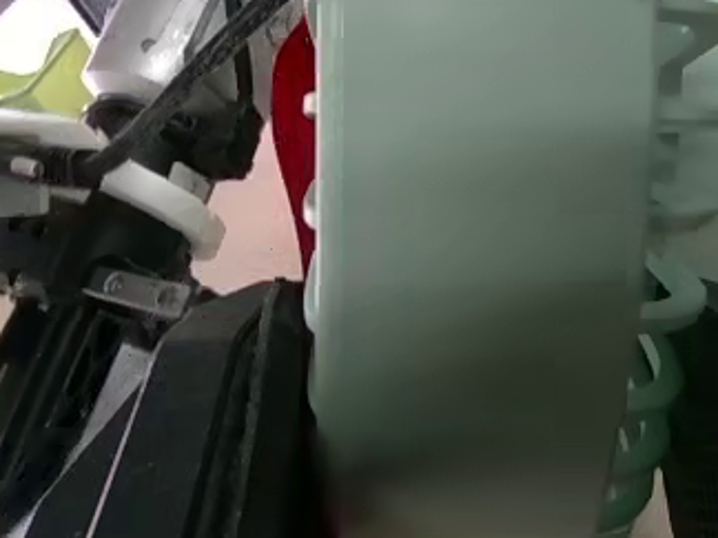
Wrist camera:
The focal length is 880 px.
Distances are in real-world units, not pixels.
Measure how far point (65,215) and point (318,308) are from each other.
Answer:
That's roughly 19.0 centimeters.
Measure how far point (29,448) and point (670,392) are from each other.
Answer:
That's roughly 21.8 centimeters.
Measure how far point (408,286) and point (532,224) are from each other.
Answer:
That's roughly 1.0 centimeters.
Work out how far point (29,448) is from the camera's viewpoint.
Answer:
It's roughly 25.4 centimeters from the lens.
Compare the depth of point (65,215) and point (539,399). Which is farther?
Answer:
It's point (65,215).
Need depth of point (670,392) from the camera.
Answer:
I'd estimate 7.7 centimeters.
How far away does point (532,224) sit from the point where this was shot?
Answer:
I'd say 6.0 centimeters.
From the viewpoint of this shot, is point (318,308) under 9.6 centimeters away?
Answer:
Yes.
